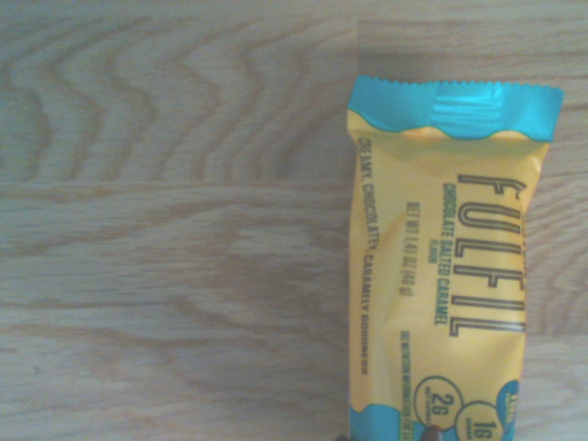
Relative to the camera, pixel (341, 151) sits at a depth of 6.9 inches.
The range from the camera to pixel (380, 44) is 7.0 inches.
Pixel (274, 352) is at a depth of 6.7 inches.
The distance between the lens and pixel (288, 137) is 6.9 inches.
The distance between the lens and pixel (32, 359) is 6.5 inches.
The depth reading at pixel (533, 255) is 7.0 inches.
